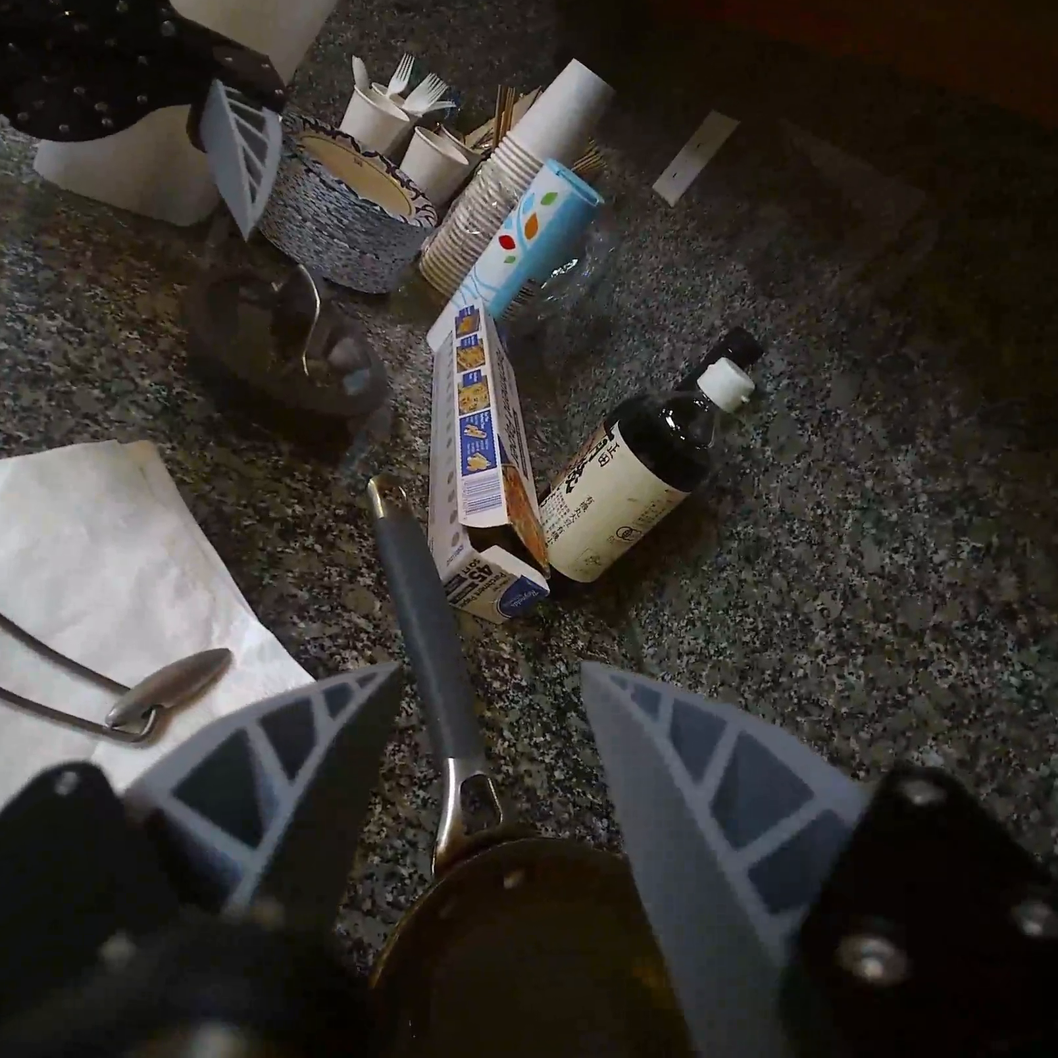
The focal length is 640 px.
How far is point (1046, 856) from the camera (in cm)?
22.7
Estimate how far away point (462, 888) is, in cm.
24.2
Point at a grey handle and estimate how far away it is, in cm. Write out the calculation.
Location: (403, 546)
Opposite edges: (386, 476), (464, 760)
Apparent span = √((464 - 386)² + (760 - 476)²) = 295 px
Actual span ≈ 14.7 cm
Distance from the camera = focal length × actual span / apparent span = 640 × 14.7 / 295 = 31.9 cm
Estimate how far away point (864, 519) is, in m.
0.375
